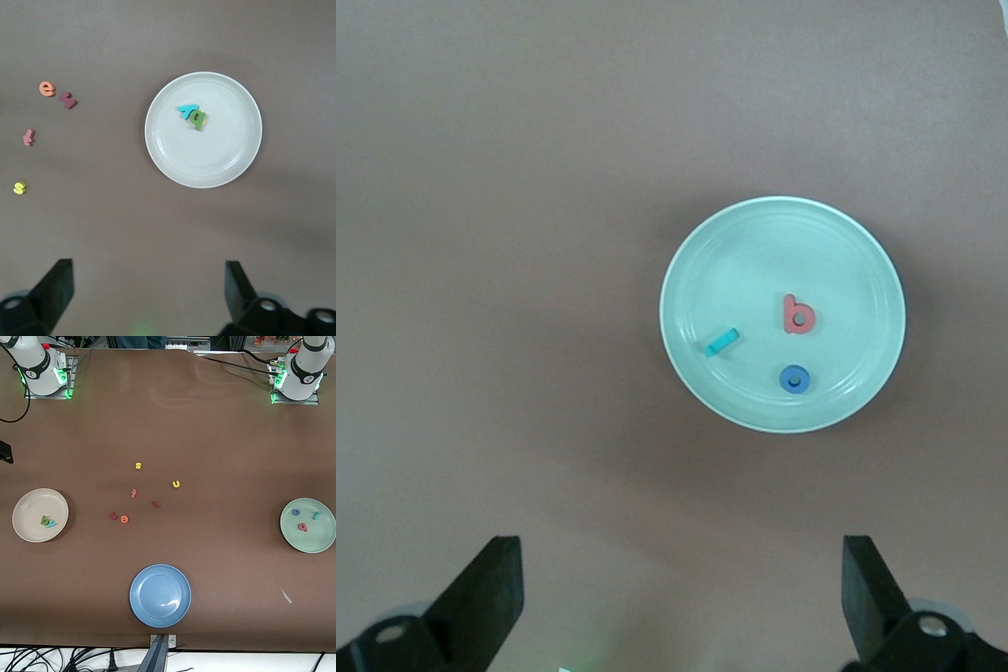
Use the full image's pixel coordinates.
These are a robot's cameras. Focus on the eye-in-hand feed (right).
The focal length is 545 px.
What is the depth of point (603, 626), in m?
0.620
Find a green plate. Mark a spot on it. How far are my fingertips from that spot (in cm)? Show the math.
Where the fingertips would meet: pixel (684, 547), depth: about 16.4 cm
Green plate: pixel (742, 267), depth: about 45.1 cm
Ahead = object depth - fingertip depth = 45.1 - 16.4 = 28.7 cm
Right of the fingertips: about 3.1 cm
Down from the fingertips: about -12.4 cm
Straight-line distance = sqrt(ahead^2 + right^2 + down^2) = sqrt(28.7^2 + 3.1^2 + (-12.4)^2) = 31.4 cm
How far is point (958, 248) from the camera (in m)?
0.415
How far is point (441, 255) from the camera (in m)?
0.511
